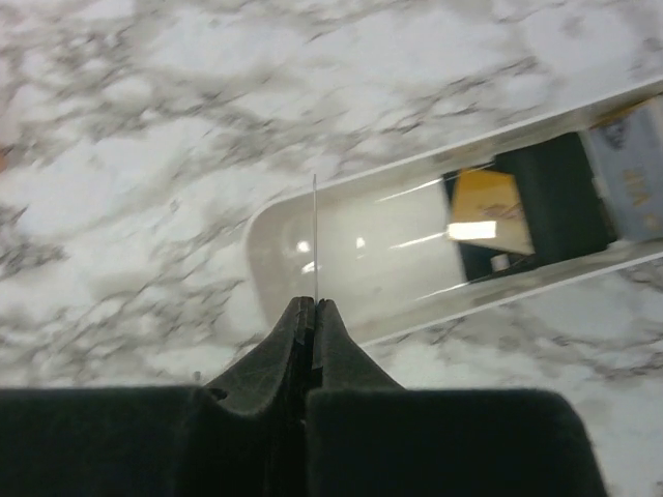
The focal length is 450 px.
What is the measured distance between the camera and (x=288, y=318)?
0.121 m

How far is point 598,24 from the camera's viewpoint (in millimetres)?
332

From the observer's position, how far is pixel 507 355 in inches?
13.27

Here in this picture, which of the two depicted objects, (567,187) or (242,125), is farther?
(242,125)

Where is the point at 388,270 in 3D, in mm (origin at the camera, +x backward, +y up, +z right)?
(-347, -17, 44)

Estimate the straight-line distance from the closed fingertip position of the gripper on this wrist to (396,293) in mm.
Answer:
205

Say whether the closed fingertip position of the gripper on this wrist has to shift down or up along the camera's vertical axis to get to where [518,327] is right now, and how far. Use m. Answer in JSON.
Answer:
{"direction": "down", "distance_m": 0.040}

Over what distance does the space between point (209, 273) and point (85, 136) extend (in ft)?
0.517

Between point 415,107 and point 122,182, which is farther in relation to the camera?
point 122,182

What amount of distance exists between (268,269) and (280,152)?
0.309 feet

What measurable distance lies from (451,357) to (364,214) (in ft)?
0.420

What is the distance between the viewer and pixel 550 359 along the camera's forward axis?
0.334 meters

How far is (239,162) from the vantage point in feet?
1.181

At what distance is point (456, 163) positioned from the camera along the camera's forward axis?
334 mm

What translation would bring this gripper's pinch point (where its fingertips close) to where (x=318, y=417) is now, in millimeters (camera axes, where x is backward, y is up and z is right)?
(117, 8, 4)

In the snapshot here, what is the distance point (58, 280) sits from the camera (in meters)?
0.376

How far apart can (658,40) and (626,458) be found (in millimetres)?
310

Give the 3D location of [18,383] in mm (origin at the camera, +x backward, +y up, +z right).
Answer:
(-379, -115, -267)

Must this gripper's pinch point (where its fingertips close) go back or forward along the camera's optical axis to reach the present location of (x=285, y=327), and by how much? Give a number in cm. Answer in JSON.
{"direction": "back", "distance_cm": 3.6}

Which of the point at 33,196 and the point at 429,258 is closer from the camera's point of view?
the point at 429,258

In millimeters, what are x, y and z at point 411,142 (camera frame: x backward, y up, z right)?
(-346, 82, 62)

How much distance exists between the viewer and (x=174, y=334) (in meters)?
0.365

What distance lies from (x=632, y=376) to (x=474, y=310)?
0.423 ft

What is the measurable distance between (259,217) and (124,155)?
164 millimetres

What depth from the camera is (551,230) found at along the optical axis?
0.327m
